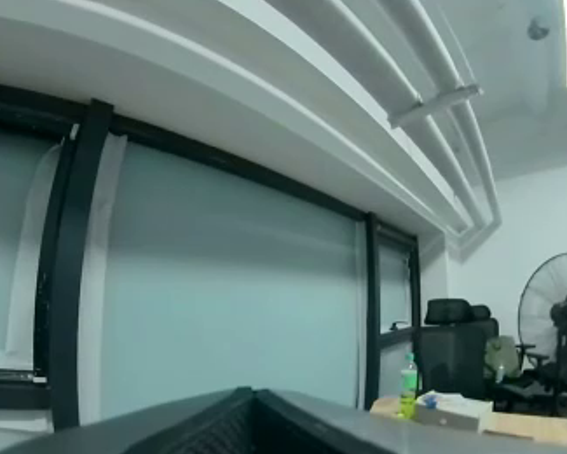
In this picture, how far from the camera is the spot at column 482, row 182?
170.0cm
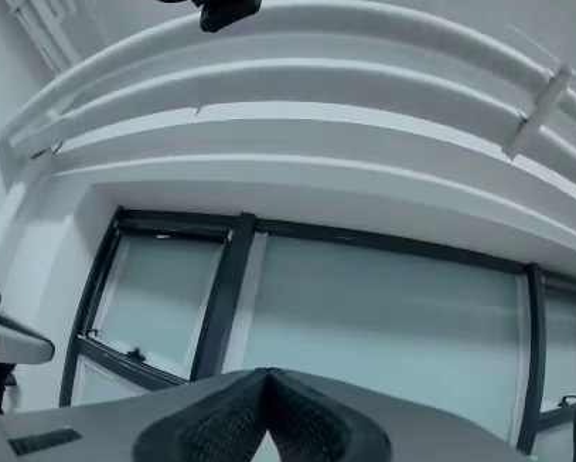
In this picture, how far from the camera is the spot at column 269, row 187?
83.9cm
